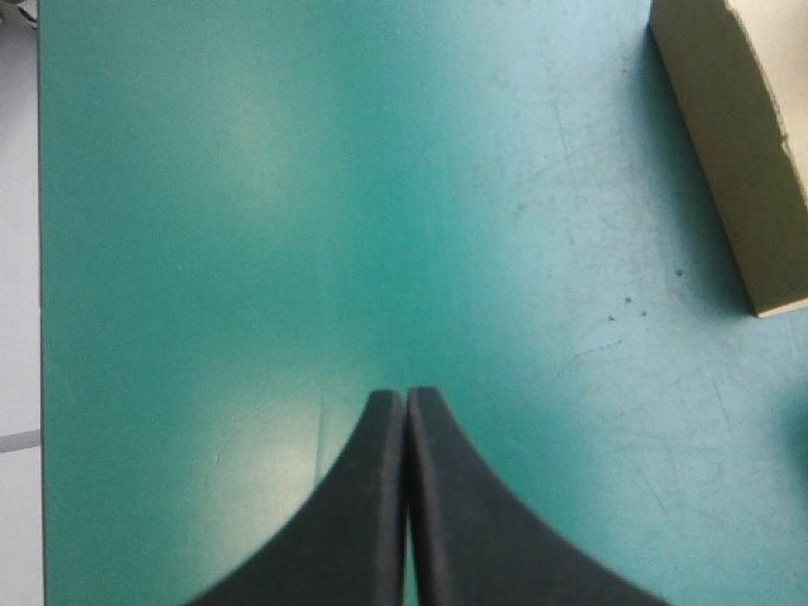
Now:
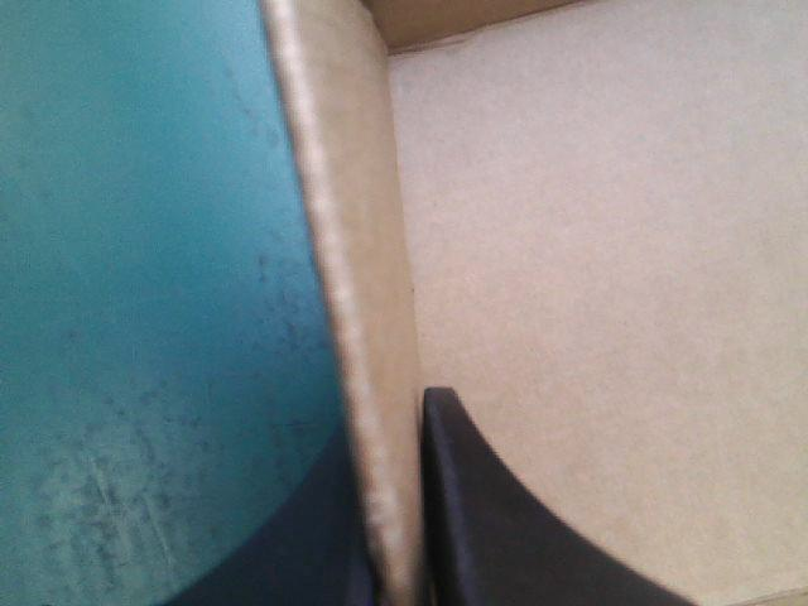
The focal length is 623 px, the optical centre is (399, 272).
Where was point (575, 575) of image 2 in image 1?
on the gripper
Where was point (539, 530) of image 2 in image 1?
on the gripper
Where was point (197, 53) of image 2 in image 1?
out of view
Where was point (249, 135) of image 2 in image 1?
out of view
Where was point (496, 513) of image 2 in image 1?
on the gripper
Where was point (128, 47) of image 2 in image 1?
out of view
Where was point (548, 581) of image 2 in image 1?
on the gripper
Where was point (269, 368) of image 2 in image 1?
out of view
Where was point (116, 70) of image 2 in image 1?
out of view
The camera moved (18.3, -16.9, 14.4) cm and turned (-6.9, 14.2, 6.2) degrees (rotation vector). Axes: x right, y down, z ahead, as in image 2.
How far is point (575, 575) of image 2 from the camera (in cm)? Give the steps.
Match in image 1: it moves with the camera, so can't triangulate
Depth: about 6.2 cm
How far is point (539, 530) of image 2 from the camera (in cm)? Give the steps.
Match in image 1: it moves with the camera, so can't triangulate
Depth: about 7.2 cm
